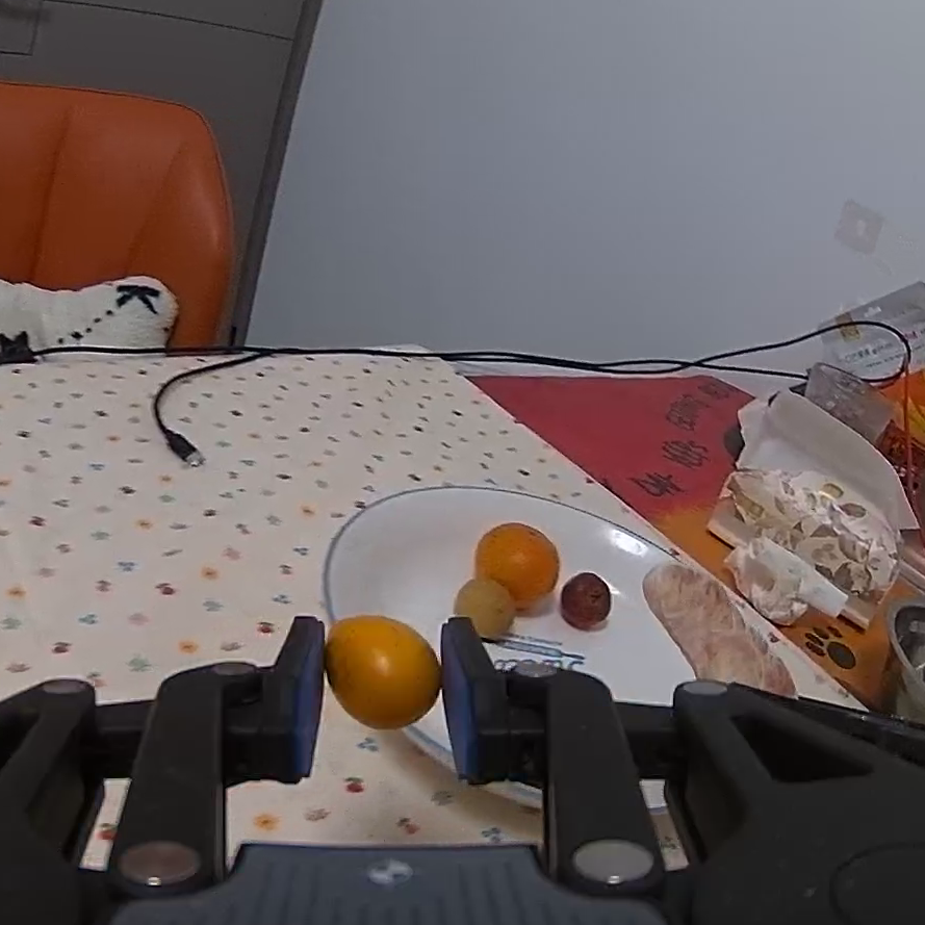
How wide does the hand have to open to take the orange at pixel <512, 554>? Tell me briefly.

About 4.1 centimeters, judging by the image.

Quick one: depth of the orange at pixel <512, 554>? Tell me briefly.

Approximately 35.4 centimeters.

